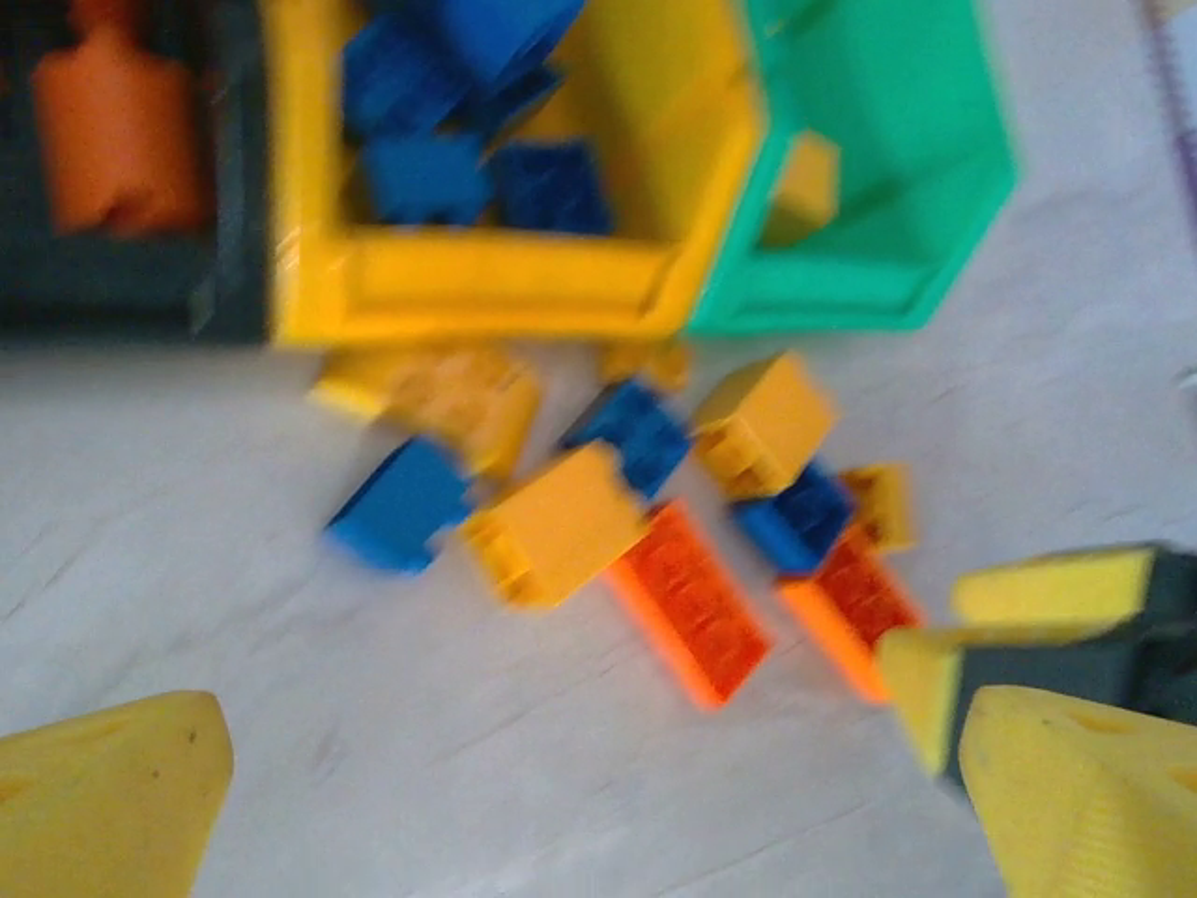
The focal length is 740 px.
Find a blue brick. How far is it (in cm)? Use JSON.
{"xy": [414, 496], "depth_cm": 18.5}
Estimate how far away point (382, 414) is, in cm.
20.6
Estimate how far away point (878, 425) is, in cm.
31.5
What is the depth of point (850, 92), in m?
0.298
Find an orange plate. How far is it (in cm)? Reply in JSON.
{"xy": [670, 580], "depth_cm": 23.9}
